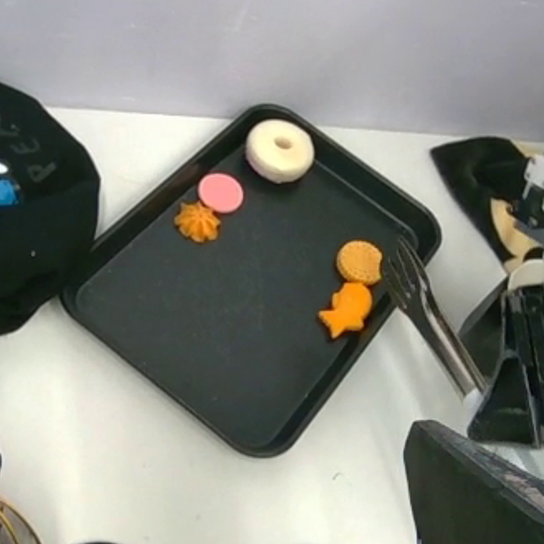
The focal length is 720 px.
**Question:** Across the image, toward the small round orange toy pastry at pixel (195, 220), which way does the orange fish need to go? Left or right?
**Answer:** left

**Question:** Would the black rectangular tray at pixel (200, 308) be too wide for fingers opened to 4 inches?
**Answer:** Yes.

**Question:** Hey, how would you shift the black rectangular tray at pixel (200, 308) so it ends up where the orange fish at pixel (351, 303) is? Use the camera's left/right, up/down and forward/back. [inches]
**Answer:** right 5.5, up 0.2, forward 1.1

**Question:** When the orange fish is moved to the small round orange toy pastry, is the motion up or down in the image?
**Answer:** up

